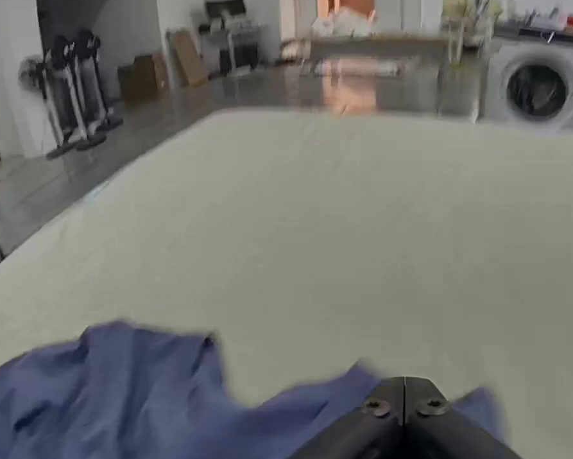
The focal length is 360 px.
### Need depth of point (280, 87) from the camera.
422.5 cm

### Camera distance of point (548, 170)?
55.2 cm

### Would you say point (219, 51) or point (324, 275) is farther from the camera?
Point (219, 51)

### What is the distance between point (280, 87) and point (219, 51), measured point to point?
208.0 cm

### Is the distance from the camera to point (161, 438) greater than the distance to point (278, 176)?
No

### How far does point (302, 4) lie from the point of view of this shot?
606.5 cm

